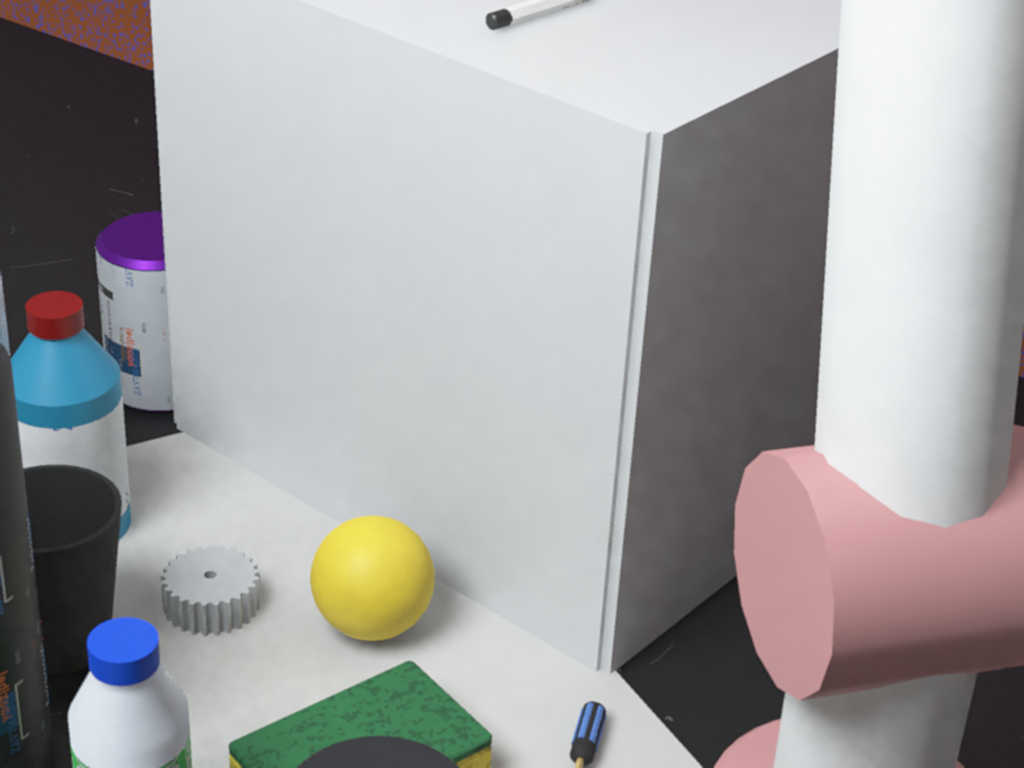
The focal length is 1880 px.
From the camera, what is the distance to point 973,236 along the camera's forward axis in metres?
0.707

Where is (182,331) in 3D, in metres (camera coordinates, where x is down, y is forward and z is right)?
(-0.032, 1.135, -0.199)

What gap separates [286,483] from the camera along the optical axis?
1124 mm

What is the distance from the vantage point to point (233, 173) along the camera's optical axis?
104.2 centimetres

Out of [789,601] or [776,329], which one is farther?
[776,329]

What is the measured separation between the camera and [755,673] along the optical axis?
1012 mm

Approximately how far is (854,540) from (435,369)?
315mm

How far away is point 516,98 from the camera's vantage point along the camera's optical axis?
0.880 m

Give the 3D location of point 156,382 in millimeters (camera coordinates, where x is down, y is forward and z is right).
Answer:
(-1, 1181, -223)

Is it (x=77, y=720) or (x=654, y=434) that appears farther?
(x=654, y=434)

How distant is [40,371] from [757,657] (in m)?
0.417

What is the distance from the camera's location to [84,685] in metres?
0.815

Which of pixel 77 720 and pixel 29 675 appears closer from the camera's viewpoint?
pixel 77 720

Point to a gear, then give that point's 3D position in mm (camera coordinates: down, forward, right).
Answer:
[210,590], at (111, 1012, -162)

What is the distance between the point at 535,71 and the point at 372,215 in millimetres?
137

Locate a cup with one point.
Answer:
(75, 566)

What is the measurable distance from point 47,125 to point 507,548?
0.727 meters

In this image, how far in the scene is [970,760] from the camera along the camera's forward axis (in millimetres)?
962

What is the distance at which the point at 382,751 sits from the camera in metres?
0.781
